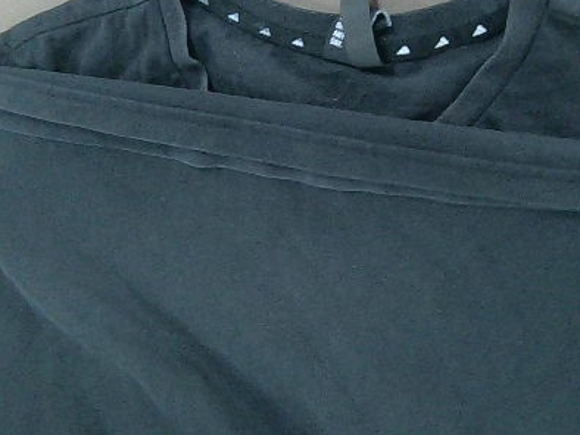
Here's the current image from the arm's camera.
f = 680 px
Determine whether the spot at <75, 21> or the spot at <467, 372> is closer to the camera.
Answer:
The spot at <467, 372>
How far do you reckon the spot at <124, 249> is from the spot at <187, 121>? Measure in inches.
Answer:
3.7 in
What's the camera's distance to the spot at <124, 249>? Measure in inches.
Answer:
16.5 in
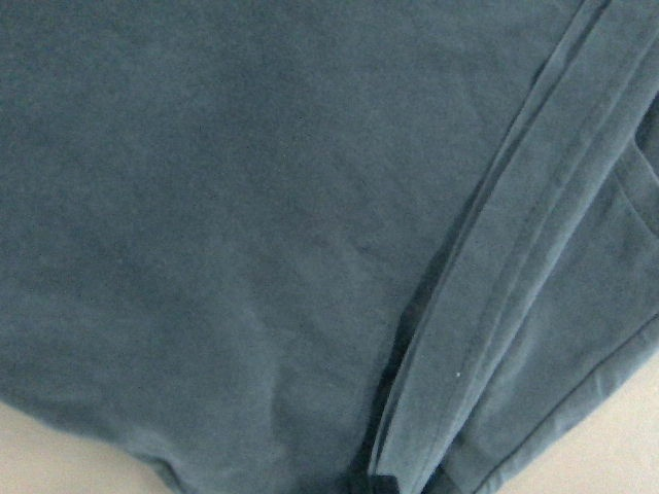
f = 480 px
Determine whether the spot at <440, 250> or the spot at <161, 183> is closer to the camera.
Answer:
The spot at <161, 183>
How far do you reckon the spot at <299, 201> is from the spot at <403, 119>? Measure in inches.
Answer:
1.9 in
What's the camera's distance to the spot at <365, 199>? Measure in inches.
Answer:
6.5 in
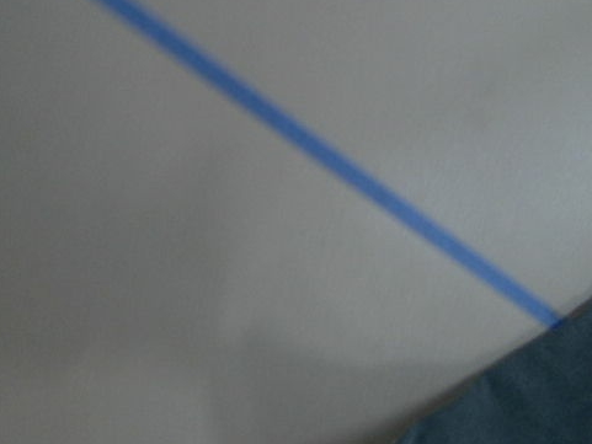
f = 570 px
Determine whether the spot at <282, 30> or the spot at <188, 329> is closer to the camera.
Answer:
The spot at <188, 329>
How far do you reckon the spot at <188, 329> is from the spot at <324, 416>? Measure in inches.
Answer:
2.8 in
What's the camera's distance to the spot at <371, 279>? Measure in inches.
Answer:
10.5 in
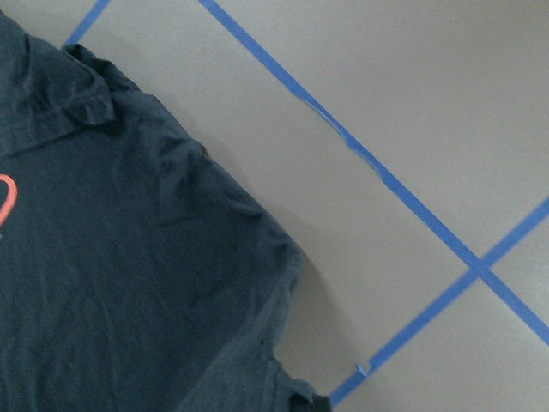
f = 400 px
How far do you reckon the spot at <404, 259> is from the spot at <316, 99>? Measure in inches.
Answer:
6.0 in
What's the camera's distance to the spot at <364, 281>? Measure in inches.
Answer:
13.1 in
